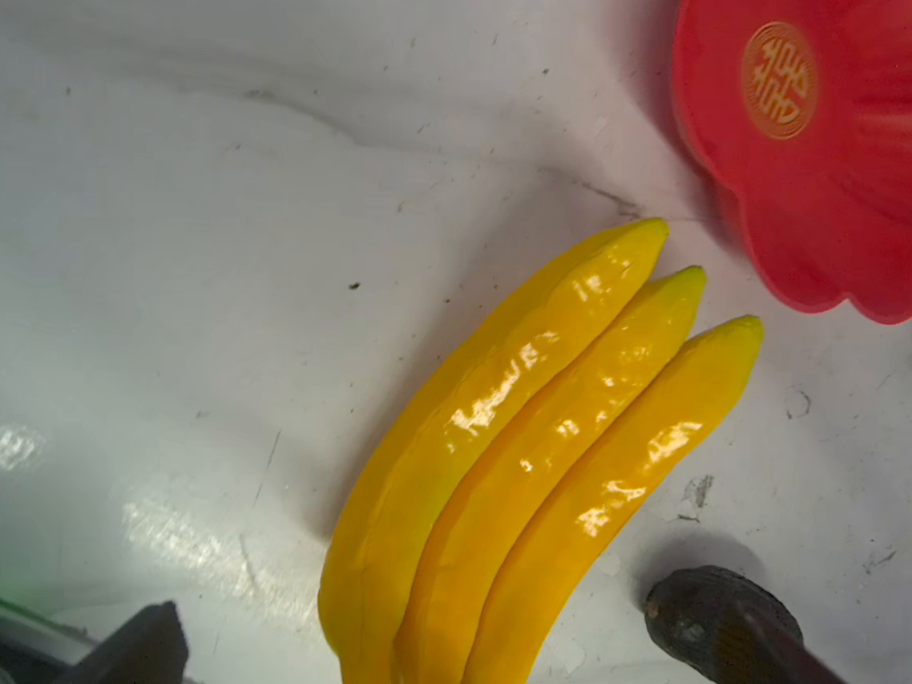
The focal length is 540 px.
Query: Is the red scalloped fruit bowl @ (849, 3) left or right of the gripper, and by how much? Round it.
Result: 24 centimetres right to line up with the red scalloped fruit bowl @ (849, 3).
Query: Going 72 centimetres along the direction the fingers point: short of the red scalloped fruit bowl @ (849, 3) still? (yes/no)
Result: No.
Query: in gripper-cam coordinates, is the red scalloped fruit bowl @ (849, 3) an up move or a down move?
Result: Nudge it up.
